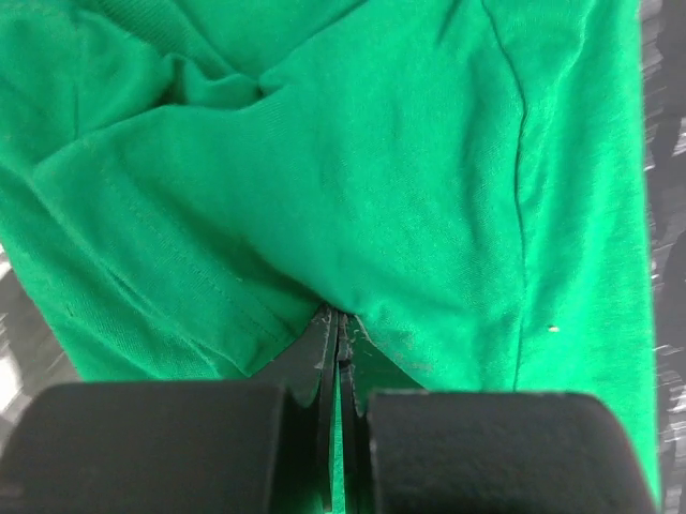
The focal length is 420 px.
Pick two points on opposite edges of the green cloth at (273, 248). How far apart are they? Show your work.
True size ≈ 22.8 cm
Endpoints: (6, 248), (646, 248)
Size in pixels = 646 − 6 = 640 px
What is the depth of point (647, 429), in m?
0.189
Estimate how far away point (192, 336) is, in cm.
13.6
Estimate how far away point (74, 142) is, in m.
0.115
